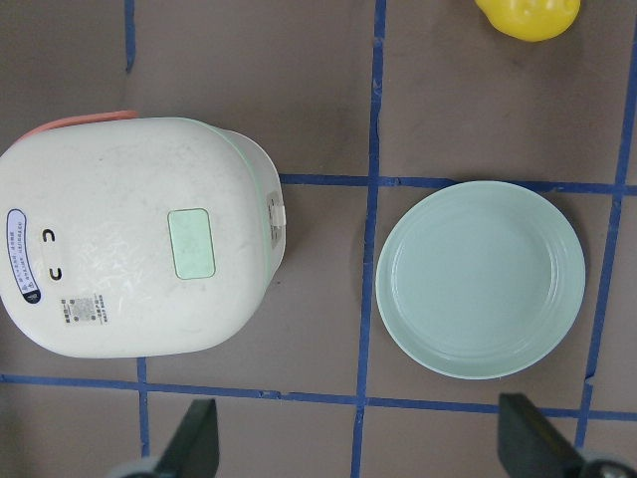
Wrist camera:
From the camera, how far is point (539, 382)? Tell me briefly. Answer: I'd say 49.2 cm.
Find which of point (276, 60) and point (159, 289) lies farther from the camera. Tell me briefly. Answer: Point (276, 60) is further away.
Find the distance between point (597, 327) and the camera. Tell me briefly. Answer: About 47.6 cm.
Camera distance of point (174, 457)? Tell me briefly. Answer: Somewhere near 11.3 cm.
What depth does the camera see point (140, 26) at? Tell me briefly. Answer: Roughly 45.4 cm.
